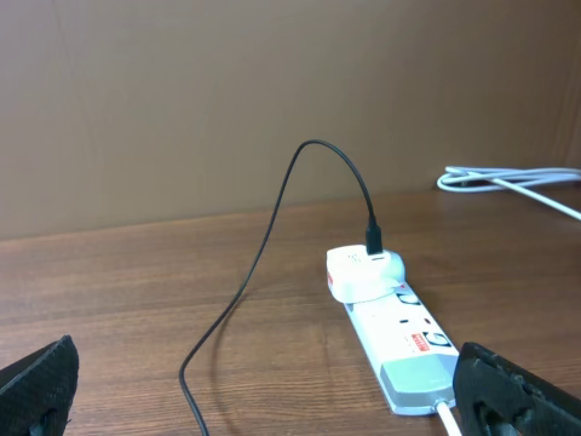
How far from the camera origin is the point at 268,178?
617 mm

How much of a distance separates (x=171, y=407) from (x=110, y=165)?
404 millimetres

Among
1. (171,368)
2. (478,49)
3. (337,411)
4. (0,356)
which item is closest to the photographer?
(337,411)

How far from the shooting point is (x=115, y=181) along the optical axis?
0.592 meters

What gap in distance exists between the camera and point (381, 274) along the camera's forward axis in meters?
0.357

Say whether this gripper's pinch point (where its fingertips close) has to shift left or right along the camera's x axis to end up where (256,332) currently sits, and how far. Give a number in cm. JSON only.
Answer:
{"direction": "left", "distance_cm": 2.7}

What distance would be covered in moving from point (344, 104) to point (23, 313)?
49.6 centimetres

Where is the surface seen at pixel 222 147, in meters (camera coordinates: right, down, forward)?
(-0.104, -0.107, 0.588)

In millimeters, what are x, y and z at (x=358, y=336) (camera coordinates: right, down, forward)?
(60, 105, 353)

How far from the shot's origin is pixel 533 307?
1.240ft

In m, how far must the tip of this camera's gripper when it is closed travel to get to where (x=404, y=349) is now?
0.242

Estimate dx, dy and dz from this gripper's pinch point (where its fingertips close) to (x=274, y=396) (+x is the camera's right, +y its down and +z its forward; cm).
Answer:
(-0.7, 10.5, 21.1)

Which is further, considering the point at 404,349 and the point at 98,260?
the point at 98,260

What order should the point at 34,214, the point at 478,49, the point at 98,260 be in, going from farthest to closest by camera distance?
1. the point at 34,214
2. the point at 478,49
3. the point at 98,260

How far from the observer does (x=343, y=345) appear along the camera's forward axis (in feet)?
1.151

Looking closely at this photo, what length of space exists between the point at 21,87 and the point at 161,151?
20.8 centimetres

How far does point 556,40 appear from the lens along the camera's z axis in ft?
1.865

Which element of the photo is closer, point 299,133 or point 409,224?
point 409,224

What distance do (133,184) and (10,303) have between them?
0.235 metres

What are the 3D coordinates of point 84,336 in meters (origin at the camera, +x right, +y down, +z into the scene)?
(-0.210, 0.120, 0.385)

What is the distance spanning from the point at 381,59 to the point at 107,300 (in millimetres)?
479

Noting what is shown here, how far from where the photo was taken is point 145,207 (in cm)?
61.6

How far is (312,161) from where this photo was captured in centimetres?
61.3

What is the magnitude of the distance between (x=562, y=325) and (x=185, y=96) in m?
0.509

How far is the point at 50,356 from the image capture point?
3.18 inches

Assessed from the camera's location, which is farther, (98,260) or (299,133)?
(299,133)

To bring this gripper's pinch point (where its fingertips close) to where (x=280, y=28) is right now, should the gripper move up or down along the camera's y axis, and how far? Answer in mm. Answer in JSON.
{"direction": "up", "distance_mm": 290}
